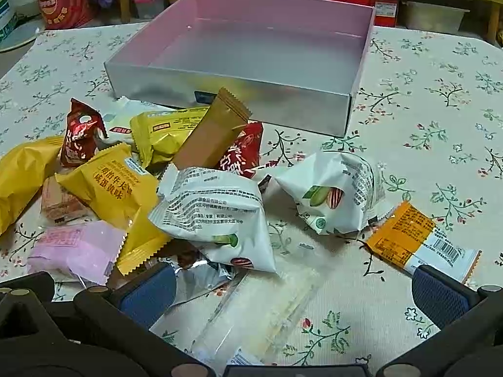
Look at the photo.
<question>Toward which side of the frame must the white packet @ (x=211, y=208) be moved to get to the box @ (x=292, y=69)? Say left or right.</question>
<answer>right</answer>
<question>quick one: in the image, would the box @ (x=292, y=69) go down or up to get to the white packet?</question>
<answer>down</answer>
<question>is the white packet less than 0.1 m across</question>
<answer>yes</answer>
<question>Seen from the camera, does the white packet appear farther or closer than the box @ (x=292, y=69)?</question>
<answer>closer</answer>
